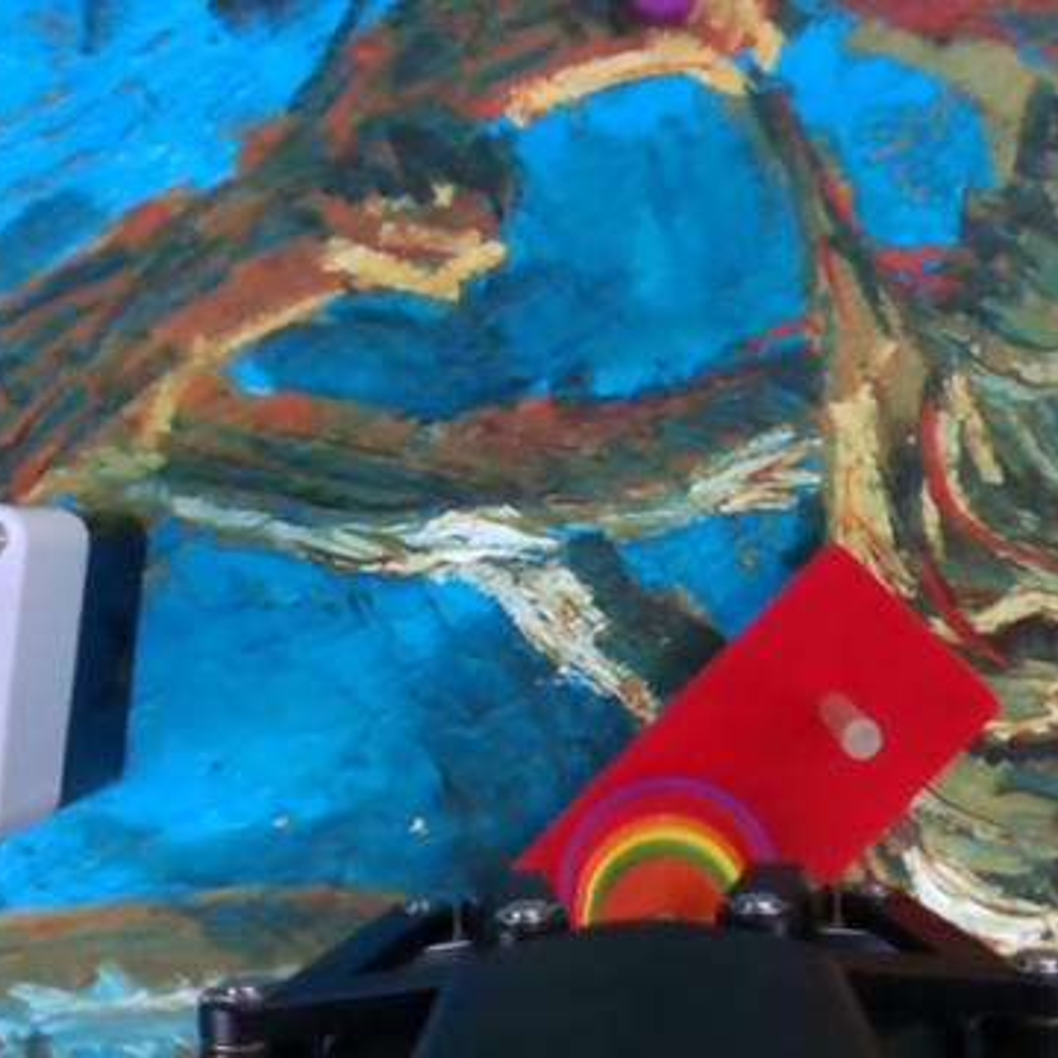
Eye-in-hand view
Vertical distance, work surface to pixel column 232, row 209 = 0.0cm
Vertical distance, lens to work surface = 33.2cm
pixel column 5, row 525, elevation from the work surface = 6.4cm
